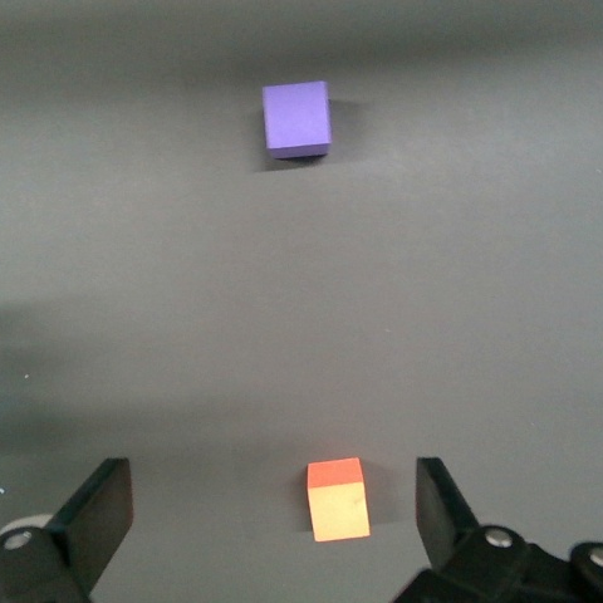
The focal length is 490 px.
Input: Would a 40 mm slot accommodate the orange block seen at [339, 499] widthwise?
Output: no
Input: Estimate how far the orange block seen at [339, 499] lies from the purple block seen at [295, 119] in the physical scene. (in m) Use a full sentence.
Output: The distance separating the purple block seen at [295, 119] and the orange block seen at [339, 499] is roughly 0.404 m.
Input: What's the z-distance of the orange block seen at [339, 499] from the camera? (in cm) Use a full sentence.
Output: The orange block seen at [339, 499] lies at roughly 53.1 cm from the camera.
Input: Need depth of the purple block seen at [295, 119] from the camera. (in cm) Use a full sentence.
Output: The distance between the lens and the purple block seen at [295, 119] is 48.5 cm.
